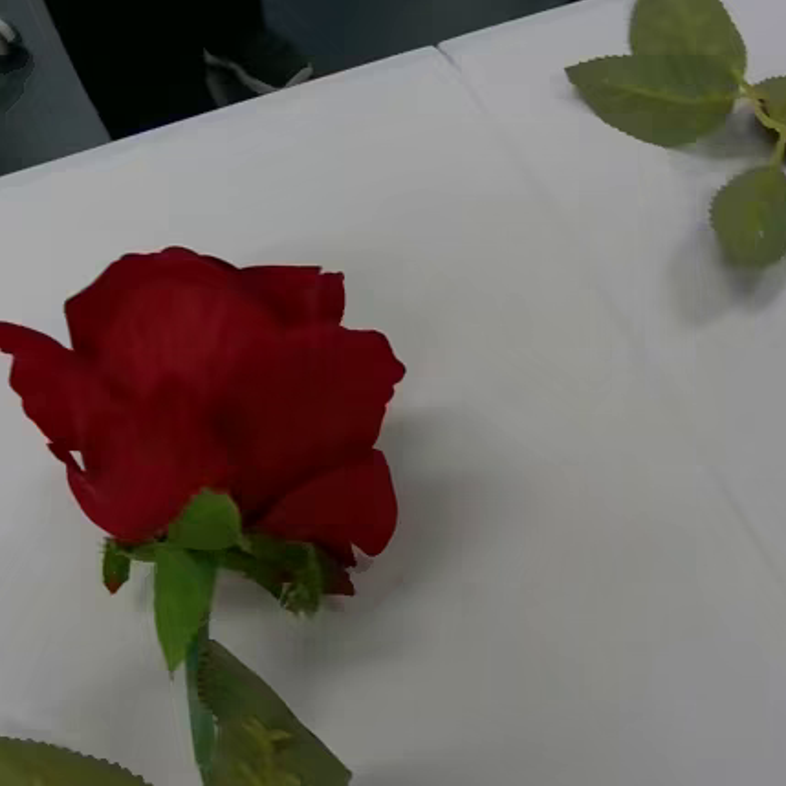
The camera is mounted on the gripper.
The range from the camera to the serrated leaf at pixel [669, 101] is 249 mm.
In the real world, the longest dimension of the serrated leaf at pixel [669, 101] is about 51 mm.
